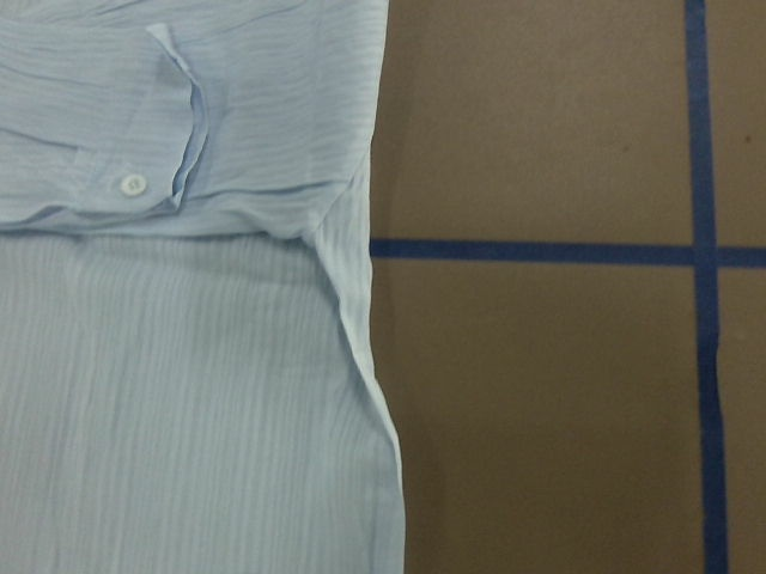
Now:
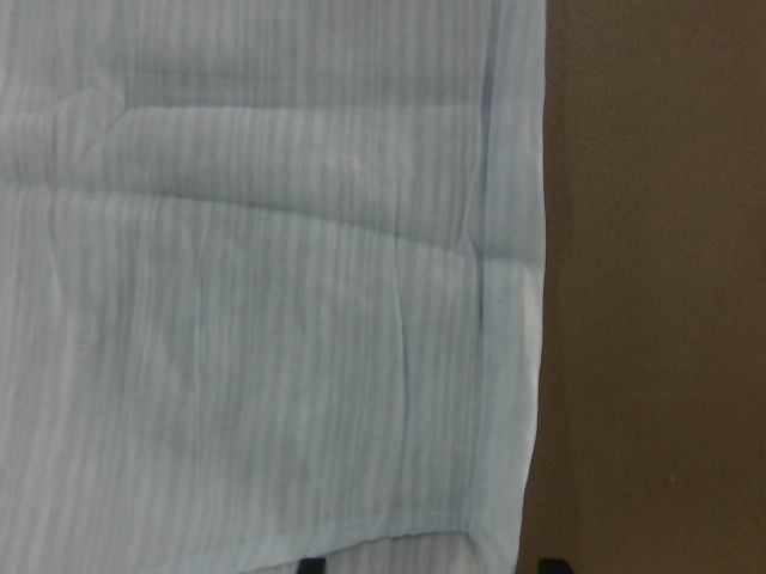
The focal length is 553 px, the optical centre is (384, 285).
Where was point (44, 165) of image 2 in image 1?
out of view
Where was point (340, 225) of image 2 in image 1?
out of view
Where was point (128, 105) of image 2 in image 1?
out of view
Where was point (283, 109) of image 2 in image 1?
out of view
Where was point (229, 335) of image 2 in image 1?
out of view
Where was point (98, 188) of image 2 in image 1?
out of view
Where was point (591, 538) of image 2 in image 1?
out of view
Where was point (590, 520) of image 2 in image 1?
out of view
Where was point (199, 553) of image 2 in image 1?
out of view
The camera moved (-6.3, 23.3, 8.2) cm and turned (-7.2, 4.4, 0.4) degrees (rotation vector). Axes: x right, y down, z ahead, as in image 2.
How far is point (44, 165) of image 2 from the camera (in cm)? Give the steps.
Match in image 1: out of view, so can't triangulate
Depth by eye ≈ 16.8 cm
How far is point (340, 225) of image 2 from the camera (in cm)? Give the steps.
Match in image 1: out of view, so can't triangulate
Depth by eye ≈ 16.5 cm
